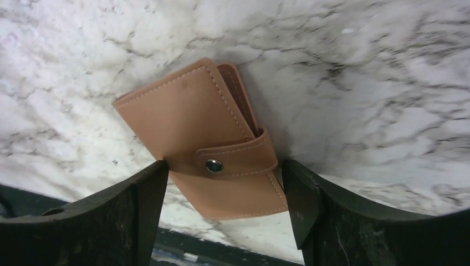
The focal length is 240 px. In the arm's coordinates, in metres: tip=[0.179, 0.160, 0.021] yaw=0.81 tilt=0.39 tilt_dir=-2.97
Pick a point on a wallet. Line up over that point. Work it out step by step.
Wallet: pixel (188, 116)
Where the gripper would land: (225, 164)
Offset right in the image ≈ -0.016 m
Offset up in the image ≈ 0.039 m
Image right, in the arm's axes = (cos(yaw), sin(yaw)) = (cos(0.81), sin(0.81)) = (0.689, 0.724)
Image up, in the arm's axes = (-sin(yaw), cos(yaw)) = (-0.724, 0.689)
Move = offset right * image right + offset up * image up = -0.016 * (0.689, 0.724) + 0.039 * (-0.724, 0.689) = (-0.039, 0.015) m
New position = tip + move = (0.179, 0.160) + (-0.039, 0.015) = (0.140, 0.175) m
Distance to move = sqrt((-0.039)^2 + 0.015^2) = 0.042 m
Lined up to begin with (within 0.02 m)? 0.042 >= 0.02, so no
